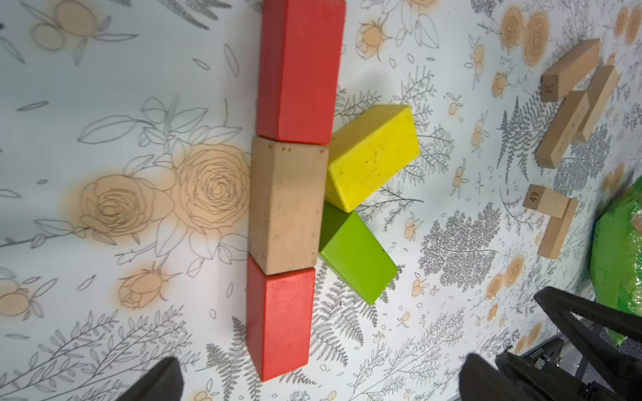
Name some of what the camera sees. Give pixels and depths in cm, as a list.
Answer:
- tan block (285, 205): 13.2 cm
- green block (355, 256): 16.5 cm
- yellow block (372, 154): 15.2 cm
- red block (300, 59): 12.0 cm

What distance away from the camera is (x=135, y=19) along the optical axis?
111mm

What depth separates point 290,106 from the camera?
123mm

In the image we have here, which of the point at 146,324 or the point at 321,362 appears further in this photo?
the point at 321,362

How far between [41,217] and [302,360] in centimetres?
13.9

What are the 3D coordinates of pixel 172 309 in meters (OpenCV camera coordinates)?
(-0.077, 0.053, 0.146)

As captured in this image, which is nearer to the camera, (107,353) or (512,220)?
(107,353)

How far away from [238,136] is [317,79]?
1.86 inches

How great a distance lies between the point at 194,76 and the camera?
12.7 cm

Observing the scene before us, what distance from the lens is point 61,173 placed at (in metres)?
0.111

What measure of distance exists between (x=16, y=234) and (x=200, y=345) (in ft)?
0.316

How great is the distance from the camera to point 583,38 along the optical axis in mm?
295

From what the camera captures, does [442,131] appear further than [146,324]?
Yes

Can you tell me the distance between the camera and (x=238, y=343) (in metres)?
0.173

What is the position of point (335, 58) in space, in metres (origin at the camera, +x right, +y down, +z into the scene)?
(0.006, -0.059, 0.128)

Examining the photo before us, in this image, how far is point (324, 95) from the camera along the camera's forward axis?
0.427ft

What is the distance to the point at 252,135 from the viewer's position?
146mm

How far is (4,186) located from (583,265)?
692 mm
